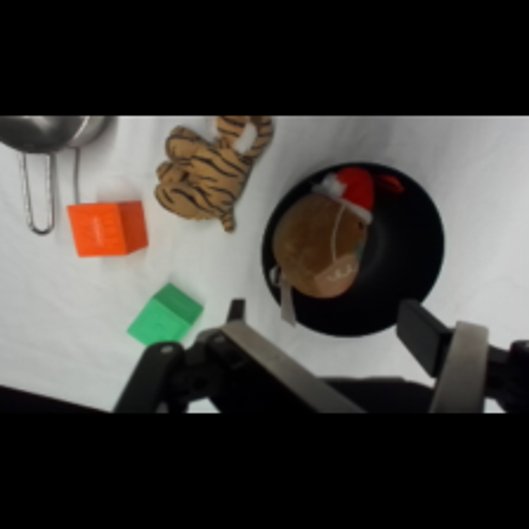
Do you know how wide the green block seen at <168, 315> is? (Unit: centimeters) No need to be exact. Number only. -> 5
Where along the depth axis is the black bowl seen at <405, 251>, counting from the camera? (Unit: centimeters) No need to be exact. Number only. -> 32
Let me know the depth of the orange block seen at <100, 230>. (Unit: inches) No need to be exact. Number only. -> 12
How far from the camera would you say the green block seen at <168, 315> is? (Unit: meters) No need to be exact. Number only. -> 0.32
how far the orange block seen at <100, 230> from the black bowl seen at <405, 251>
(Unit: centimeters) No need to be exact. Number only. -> 33
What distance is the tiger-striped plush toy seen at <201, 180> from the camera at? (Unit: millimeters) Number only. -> 269
